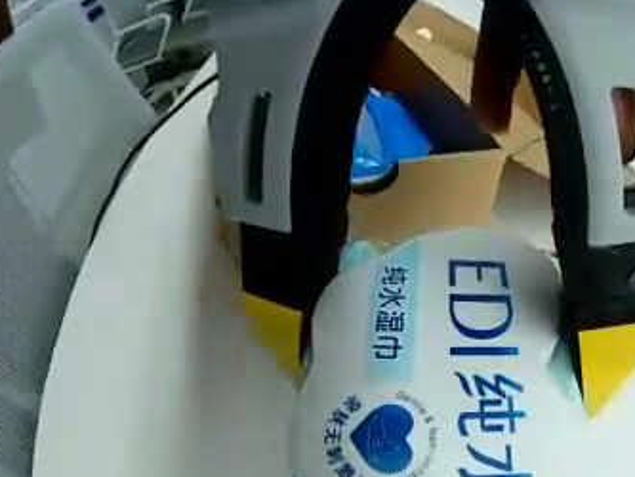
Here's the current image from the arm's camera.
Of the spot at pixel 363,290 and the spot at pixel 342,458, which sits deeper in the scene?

The spot at pixel 363,290

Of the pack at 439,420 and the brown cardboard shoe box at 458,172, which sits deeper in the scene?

The brown cardboard shoe box

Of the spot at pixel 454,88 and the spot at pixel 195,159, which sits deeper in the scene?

The spot at pixel 195,159

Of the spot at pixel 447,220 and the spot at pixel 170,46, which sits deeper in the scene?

The spot at pixel 170,46

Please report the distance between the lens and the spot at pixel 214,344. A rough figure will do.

Approximately 24 cm

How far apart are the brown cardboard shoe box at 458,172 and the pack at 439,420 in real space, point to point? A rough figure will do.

Approximately 15 cm

